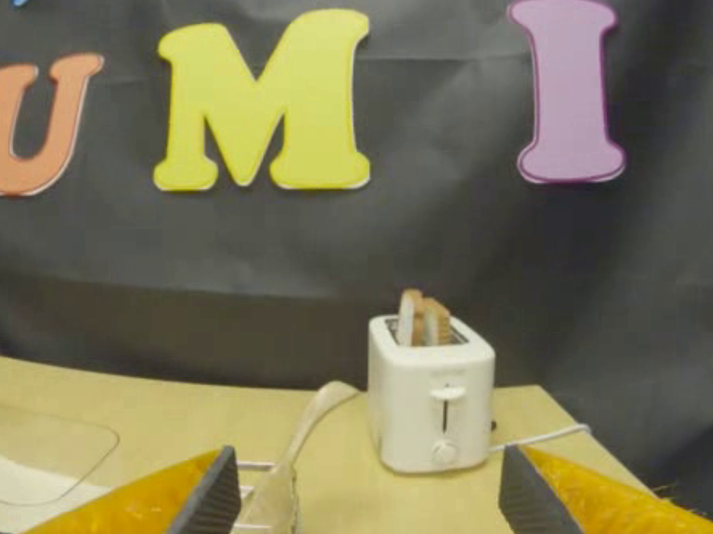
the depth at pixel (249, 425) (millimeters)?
About 669 mm

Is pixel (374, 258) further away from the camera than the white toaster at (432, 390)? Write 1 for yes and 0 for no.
1

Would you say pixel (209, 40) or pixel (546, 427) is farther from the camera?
Pixel (209, 40)

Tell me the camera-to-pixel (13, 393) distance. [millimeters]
About 696 mm

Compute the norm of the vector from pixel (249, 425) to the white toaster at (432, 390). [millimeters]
About 286 mm

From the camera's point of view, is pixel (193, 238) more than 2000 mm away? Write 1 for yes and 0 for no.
0

